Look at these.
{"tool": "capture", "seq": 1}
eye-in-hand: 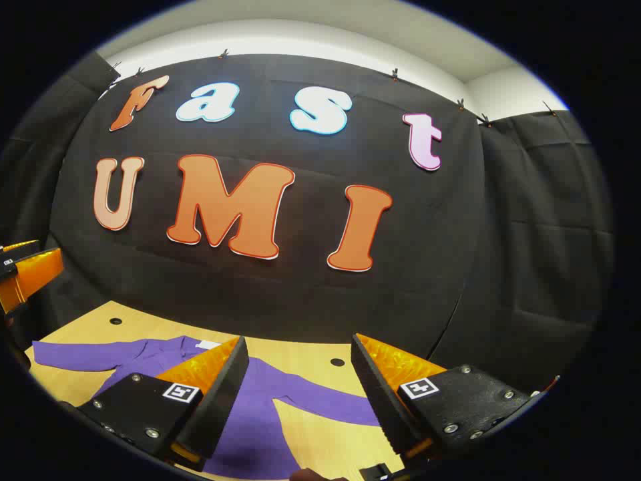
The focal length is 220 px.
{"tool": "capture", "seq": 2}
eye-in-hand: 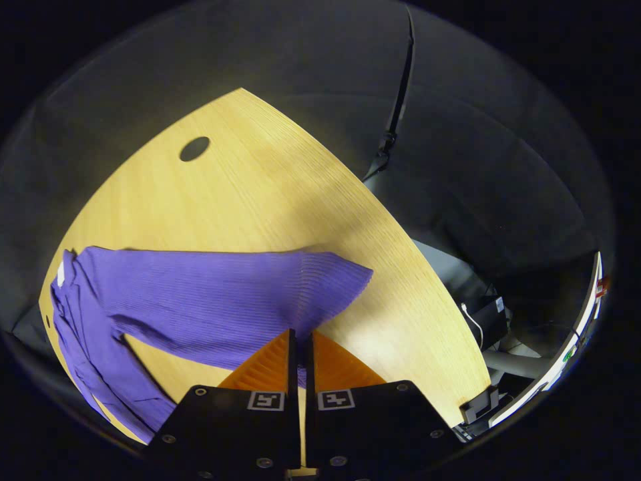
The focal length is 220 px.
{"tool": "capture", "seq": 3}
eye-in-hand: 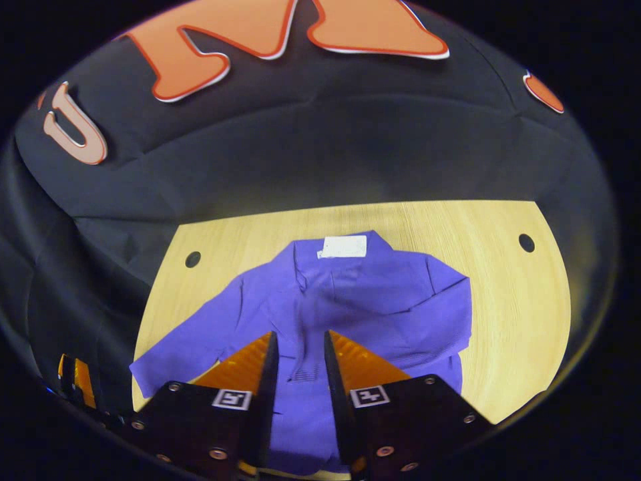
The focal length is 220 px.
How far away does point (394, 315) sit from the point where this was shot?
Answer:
32.4 centimetres
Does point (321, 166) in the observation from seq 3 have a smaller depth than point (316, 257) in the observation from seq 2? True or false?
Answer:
false
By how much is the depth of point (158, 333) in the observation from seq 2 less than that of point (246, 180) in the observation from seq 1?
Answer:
37.3 centimetres
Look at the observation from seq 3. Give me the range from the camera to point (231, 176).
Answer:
36.3 centimetres
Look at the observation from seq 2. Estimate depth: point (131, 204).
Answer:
23.3 centimetres
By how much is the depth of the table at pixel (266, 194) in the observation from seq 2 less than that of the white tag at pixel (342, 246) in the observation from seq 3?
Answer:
20.6 centimetres
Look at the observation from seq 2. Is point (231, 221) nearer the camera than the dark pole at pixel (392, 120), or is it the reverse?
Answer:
point (231, 221)
